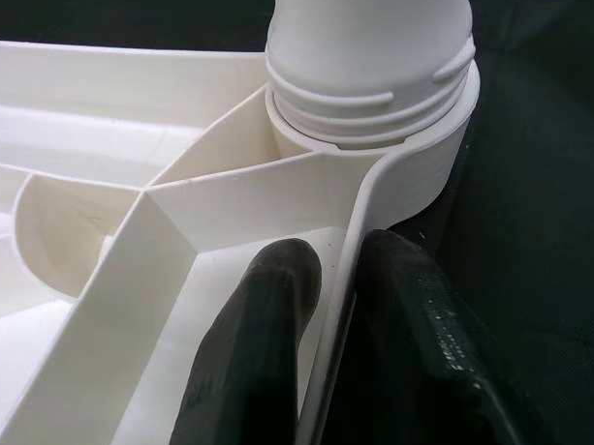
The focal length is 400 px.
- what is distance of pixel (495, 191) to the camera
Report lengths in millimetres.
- Approximately 132 millimetres
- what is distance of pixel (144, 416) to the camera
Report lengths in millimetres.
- Approximately 124 millimetres
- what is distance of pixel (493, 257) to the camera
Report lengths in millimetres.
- Approximately 120 millimetres
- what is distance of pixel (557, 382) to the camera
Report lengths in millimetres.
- Approximately 96 millimetres
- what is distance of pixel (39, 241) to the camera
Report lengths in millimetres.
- Approximately 134 millimetres
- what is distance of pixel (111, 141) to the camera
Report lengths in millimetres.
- Approximately 206 millimetres
